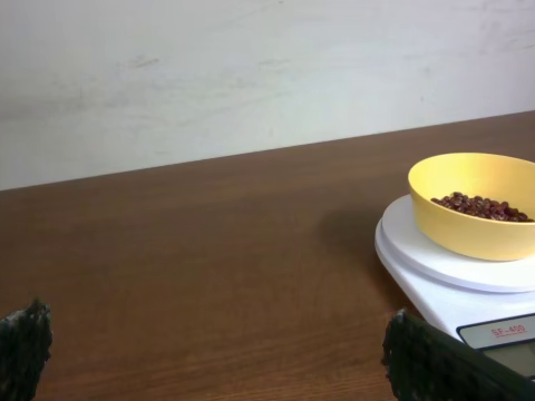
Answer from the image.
**Question:** Sideways adjustment for the bowl at (490,227)? [meters]
**Answer:** 0.193 to the right

**Question:** Would the gripper still be short of the bowl at (490,227) after advancing 0.24 meters in the direction it points?
**Answer:** no

